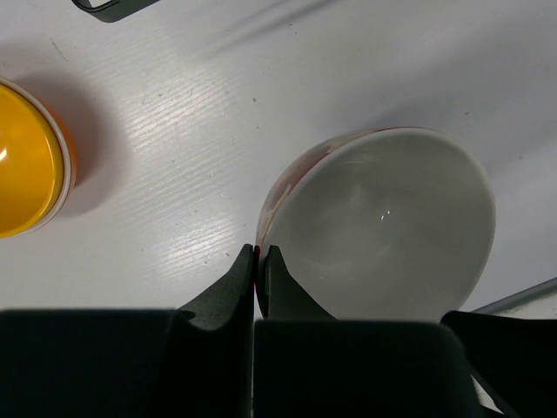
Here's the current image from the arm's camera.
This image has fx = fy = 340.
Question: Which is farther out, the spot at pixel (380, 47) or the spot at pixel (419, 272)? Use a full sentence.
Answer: When the spot at pixel (380, 47) and the spot at pixel (419, 272) are compared by camera distance, the farther is the spot at pixel (380, 47).

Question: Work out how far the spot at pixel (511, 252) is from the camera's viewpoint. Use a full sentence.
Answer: In this image, the depth of the spot at pixel (511, 252) is roughly 334mm.

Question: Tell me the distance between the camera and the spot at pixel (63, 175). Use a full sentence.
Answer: The distance between the camera and the spot at pixel (63, 175) comes out to 240mm.

